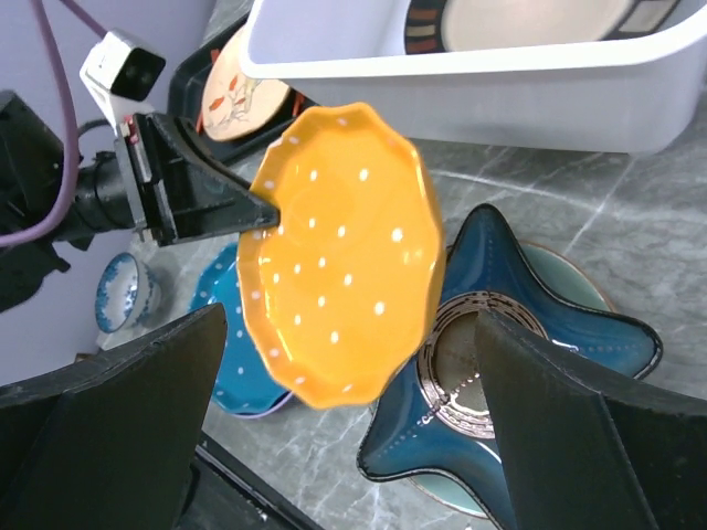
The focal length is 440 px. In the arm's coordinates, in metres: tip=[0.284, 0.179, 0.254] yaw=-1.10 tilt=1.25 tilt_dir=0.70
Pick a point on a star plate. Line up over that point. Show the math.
Star plate: pixel (557, 318)
Spot straight below the gripper: (537, 363)
Gap right in the picture ~ 0.031 m
Gap up in the picture ~ 0.023 m
Picture right, in the arm's axes = (cos(yaw), sin(yaw)) = (cos(-1.10), sin(-1.10)) = (0.454, -0.891)
Picture up, in the arm's axes = (-sin(yaw), cos(yaw)) = (0.891, 0.454)
Move = gap right * picture right + gap up * picture up = 0.031 * (0.454, -0.891) + 0.023 * (0.891, 0.454) = (0.035, -0.017) m
New position = tip + move = (0.284, 0.179) + (0.035, -0.017) = (0.319, 0.162) m
Distance to move = sqrt(0.035**2 + (-0.017)**2) = 0.039 m
Lined up before moving (within 0.02 m)? 0.039 >= 0.02, so no
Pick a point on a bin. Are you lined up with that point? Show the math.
Bin: pixel (496, 99)
Spot straight below the gripper: (537, 363)
Gap right in the picture ~ 0.022 m (as if seen from straight overhead; perspective puts the point's pixel left of the landing spot)
Gap up in the picture ~ 0.160 m
Picture right, in the arm's axes = (cos(yaw), sin(yaw)) = (cos(-1.10), sin(-1.10)) = (0.454, -0.891)
Picture up, in the arm's axes = (-sin(yaw), cos(yaw)) = (0.891, 0.454)
Move = gap right * picture right + gap up * picture up = 0.022 * (0.454, -0.891) + 0.160 * (0.891, 0.454) = (0.153, 0.053) m
New position = tip + move = (0.284, 0.179) + (0.153, 0.053) = (0.437, 0.232) m
Distance to move = sqrt(0.153**2 + 0.053**2) = 0.162 m
Lined up (within 0.02 m)? 0.162 >= 0.02, so no
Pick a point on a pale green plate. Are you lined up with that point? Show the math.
Pale green plate: pixel (565, 275)
Spot straight below the gripper: (537, 363)
Gap right in the picture ~ 0.038 m
Gap up in the picture ~ 0.054 m
Picture right, in the arm's axes = (cos(yaw), sin(yaw)) = (cos(-1.10), sin(-1.10)) = (0.454, -0.891)
Picture up, in the arm's axes = (-sin(yaw), cos(yaw)) = (0.891, 0.454)
Move = gap right * picture right + gap up * picture up = 0.038 * (0.454, -0.891) + 0.054 * (0.891, 0.454) = (0.065, -0.009) m
New position = tip + move = (0.284, 0.179) + (0.065, -0.009) = (0.349, 0.170) m
Distance to move = sqrt(0.065**2 + (-0.009)**2) = 0.066 m
Lined up (within 0.02 m)? 0.066 >= 0.02, so no
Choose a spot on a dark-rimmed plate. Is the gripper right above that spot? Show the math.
Dark-rimmed plate: pixel (519, 22)
Spot straight below the gripper: (537, 363)
Gap right in the picture ~ 0.031 m (as if seen from straight overhead; perspective puts the point's pixel left of the landing spot)
Gap up in the picture ~ 0.277 m
Picture right, in the arm's axes = (cos(yaw), sin(yaw)) = (cos(-1.10), sin(-1.10)) = (0.454, -0.891)
Picture up, in the arm's axes = (-sin(yaw), cos(yaw)) = (0.891, 0.454)
Move = gap right * picture right + gap up * picture up = 0.031 * (0.454, -0.891) + 0.277 * (0.891, 0.454) = (0.261, 0.098) m
New position = tip + move = (0.284, 0.179) + (0.261, 0.098) = (0.545, 0.277) m
Distance to move = sqrt(0.261**2 + 0.098**2) = 0.279 m
Lined up (within 0.02 m)? 0.279 >= 0.02, so no
